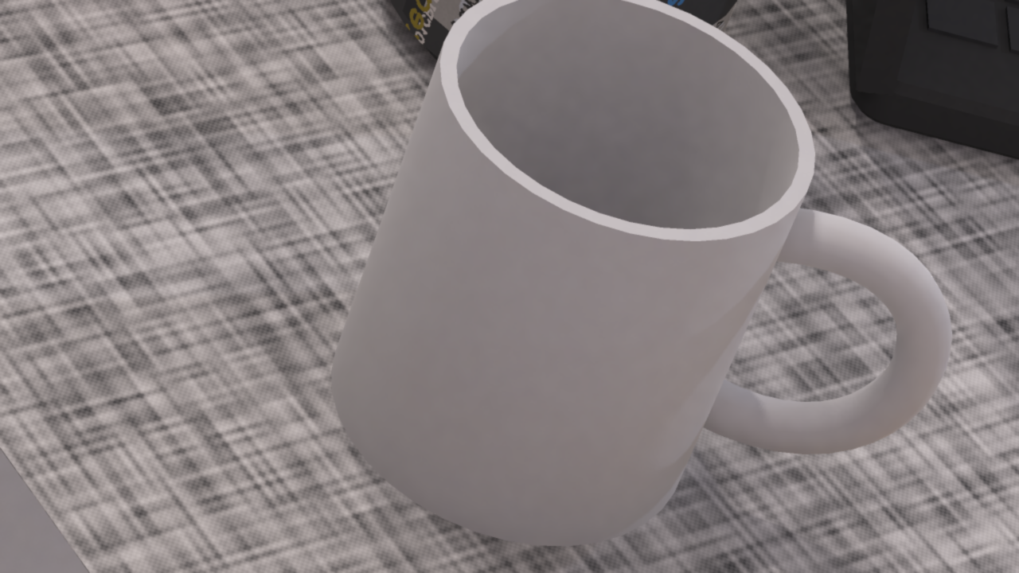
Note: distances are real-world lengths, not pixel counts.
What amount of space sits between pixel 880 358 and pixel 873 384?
65mm

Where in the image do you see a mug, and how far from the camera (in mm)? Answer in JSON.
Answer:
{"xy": [579, 314], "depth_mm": 674}

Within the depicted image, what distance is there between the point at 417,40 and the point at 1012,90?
13.1cm

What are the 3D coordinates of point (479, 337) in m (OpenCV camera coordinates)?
(-0.005, 0.009, 0.684)

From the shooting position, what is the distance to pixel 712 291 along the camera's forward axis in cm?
67.8

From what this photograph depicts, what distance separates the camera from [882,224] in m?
0.813

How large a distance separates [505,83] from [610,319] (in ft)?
0.210

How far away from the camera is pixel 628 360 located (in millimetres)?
682

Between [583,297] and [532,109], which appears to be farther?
[532,109]

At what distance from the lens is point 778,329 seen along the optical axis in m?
0.777

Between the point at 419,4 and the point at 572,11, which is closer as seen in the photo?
the point at 572,11

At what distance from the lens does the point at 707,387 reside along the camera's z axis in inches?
27.68

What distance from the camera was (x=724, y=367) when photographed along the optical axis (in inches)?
27.76

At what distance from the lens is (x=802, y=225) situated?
694 millimetres

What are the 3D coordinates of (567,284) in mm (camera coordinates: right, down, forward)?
(10, 0, 671)

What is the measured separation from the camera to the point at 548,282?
672 millimetres

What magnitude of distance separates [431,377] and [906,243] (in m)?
0.153
